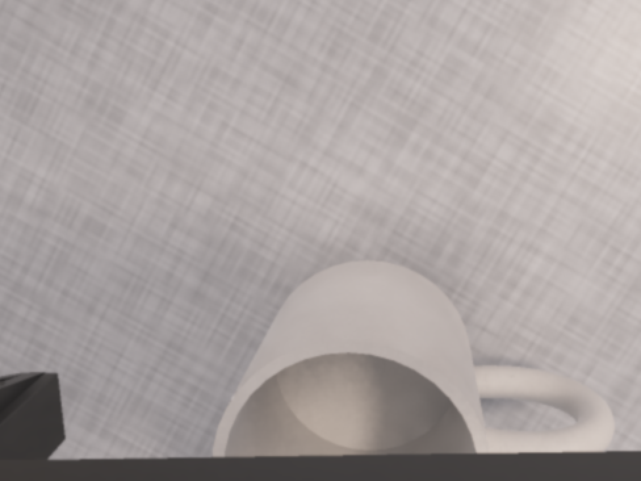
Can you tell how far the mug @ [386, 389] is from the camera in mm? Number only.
270
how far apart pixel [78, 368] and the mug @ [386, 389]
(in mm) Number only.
106
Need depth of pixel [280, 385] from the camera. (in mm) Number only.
274
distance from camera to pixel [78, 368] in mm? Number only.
286
